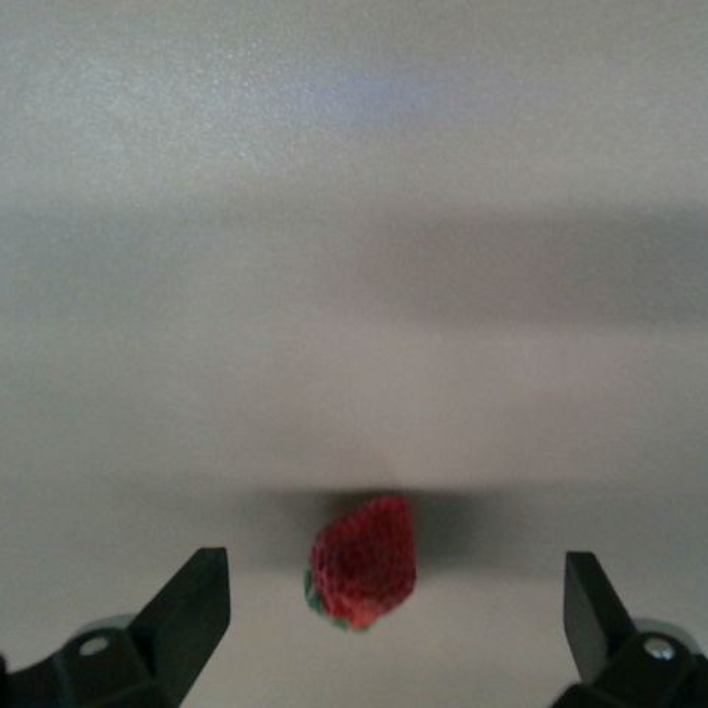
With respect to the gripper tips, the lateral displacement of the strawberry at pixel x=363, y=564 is 0.4 in to the left.
